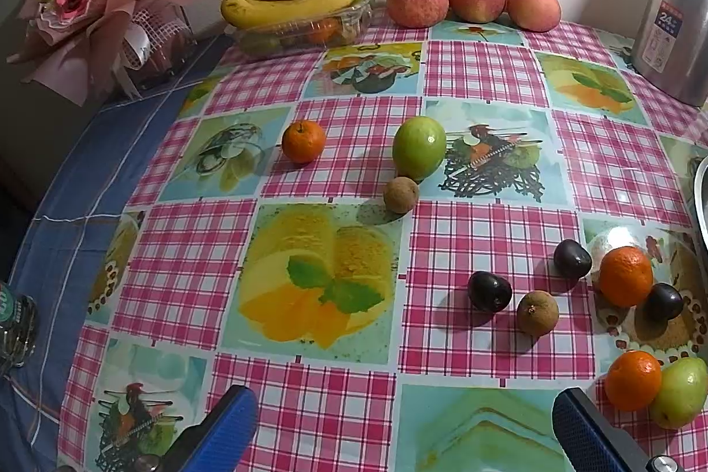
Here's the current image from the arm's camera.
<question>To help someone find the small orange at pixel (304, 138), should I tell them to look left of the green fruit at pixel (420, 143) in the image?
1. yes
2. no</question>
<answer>1.</answer>
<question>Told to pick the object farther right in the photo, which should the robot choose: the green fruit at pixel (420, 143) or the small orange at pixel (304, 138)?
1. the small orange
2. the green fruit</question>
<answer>2.</answer>
